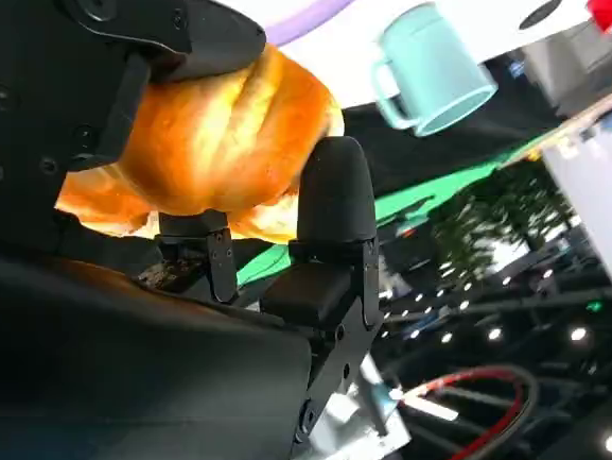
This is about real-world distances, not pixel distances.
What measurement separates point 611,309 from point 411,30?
165.95 inches

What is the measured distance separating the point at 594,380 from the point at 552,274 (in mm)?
967

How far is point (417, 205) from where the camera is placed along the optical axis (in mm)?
1132

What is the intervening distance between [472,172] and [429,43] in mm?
699

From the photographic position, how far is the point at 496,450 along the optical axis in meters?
3.281

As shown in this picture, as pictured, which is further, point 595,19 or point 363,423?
point 363,423

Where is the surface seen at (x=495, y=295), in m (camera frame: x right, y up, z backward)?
(1.911, -0.663, -4.119)

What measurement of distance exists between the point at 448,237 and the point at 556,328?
1.313 metres

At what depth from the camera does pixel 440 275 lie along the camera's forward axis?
4056mm

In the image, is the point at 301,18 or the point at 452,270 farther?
the point at 452,270

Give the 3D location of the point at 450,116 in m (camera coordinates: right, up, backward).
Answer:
(0.139, 0.110, -0.398)

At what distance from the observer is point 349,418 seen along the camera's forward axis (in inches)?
61.36

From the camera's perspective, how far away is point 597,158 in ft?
7.154

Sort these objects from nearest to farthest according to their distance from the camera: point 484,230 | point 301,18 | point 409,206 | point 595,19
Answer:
point 301,18 < point 595,19 < point 409,206 < point 484,230

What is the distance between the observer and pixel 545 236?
12.336ft

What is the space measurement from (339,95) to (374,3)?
0.143 meters

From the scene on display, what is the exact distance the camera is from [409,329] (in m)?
4.550

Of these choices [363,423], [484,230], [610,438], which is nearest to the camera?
[363,423]

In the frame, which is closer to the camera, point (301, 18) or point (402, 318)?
point (301, 18)

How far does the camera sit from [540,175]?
3691 millimetres

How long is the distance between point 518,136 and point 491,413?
3.777 m

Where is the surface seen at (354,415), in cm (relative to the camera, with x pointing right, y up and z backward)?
(18.6, -70.8, -156.7)

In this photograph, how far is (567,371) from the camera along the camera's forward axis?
3.672 meters
